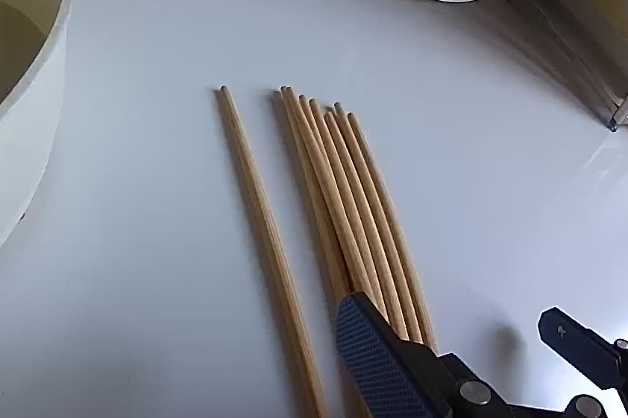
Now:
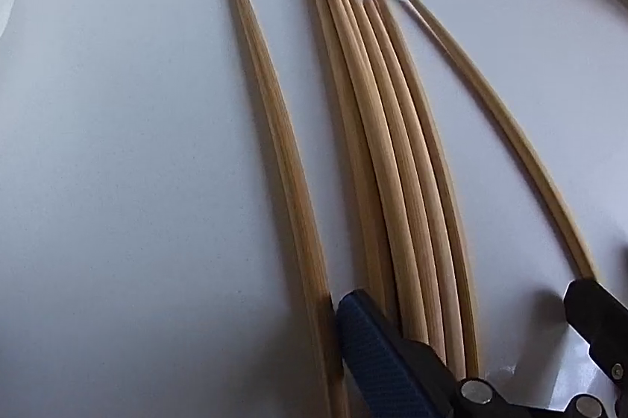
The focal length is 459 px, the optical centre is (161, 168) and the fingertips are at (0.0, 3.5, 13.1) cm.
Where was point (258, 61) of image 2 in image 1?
[247, 169]
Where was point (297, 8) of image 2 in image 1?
[273, 125]
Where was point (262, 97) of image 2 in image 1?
[252, 203]
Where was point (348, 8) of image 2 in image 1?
[313, 123]
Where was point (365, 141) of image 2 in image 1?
[337, 242]
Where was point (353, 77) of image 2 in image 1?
[322, 185]
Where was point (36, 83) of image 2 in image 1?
[73, 195]
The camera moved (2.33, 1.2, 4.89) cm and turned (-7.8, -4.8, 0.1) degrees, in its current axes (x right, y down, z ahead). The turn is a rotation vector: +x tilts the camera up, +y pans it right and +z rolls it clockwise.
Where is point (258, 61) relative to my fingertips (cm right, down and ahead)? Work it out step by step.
Same point in image 1: (247, 169)
Lens distortion: too large to triangulate
Depth ≈ 16.0 cm
Right of the camera ≈ 3.5 cm
Down from the camera ≈ -3.9 cm
From the fingertips = (right, down, depth) − fingertips = (3.5, -3.9, 16.0) − (0.0, 3.5, 13.1) = (3.5, -7.4, 2.9) cm
Between the fingers? no
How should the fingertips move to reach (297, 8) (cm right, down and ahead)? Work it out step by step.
Same point in image 1: (273, 125)
Lens distortion: too large to triangulate
Depth ≈ 17.8 cm
Right of the camera ≈ 5.7 cm
Down from the camera ≈ -6.7 cm
From the fingertips = (right, down, depth) − fingertips = (5.7, -6.7, 17.8) − (0.0, 3.5, 13.1) = (5.7, -10.2, 4.7) cm
Between the fingers? no
